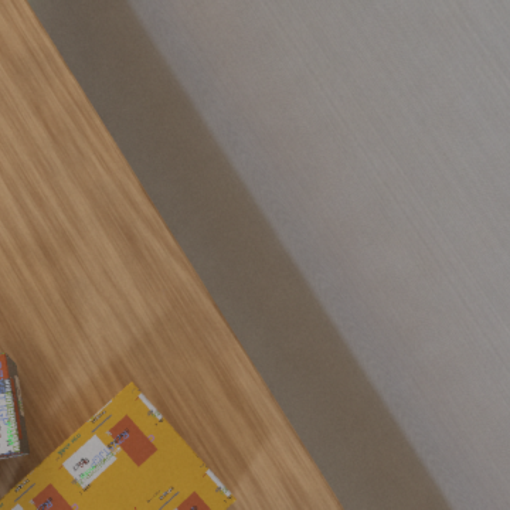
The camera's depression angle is 77°.
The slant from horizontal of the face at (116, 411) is 0°.
